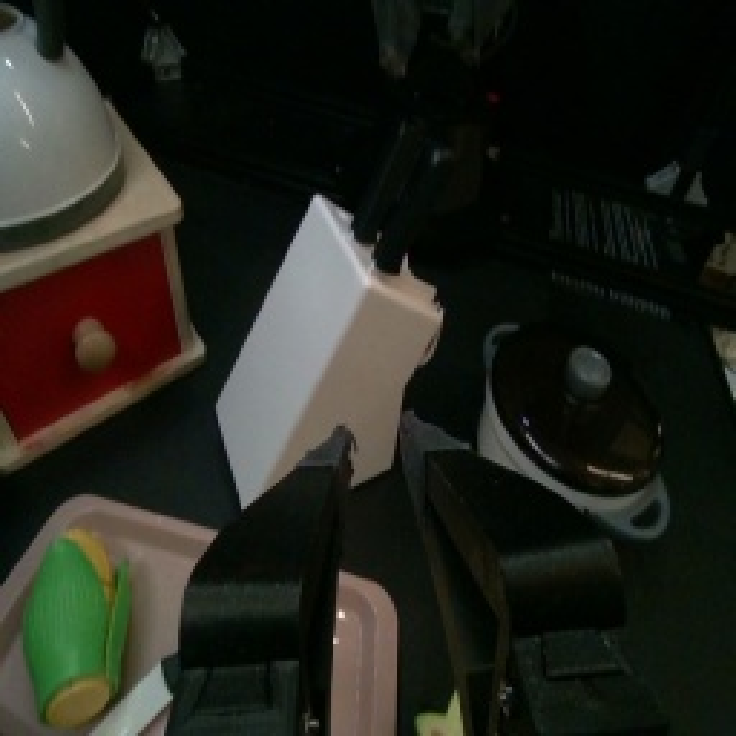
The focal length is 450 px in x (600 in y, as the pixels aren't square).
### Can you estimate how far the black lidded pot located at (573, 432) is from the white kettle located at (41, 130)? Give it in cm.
~35.1 cm

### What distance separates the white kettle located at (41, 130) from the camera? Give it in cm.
~26.5 cm

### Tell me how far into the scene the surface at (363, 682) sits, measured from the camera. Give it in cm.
~25.8 cm

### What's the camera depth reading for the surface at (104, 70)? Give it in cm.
~65.8 cm

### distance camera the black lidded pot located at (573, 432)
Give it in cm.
~27.7 cm

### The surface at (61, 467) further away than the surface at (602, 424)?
yes

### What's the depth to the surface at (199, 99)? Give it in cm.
~69.2 cm

